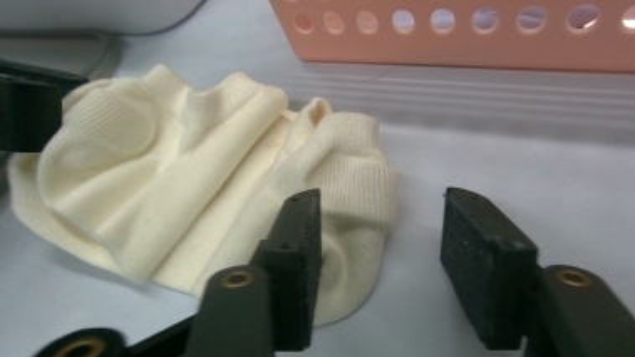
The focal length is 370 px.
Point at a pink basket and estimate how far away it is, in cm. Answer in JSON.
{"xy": [578, 36], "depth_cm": 12.0}
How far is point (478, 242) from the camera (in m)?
0.07
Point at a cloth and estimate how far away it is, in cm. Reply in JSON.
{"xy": [154, 188], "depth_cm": 13.4}
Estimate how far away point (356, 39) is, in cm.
15.3
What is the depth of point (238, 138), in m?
0.14
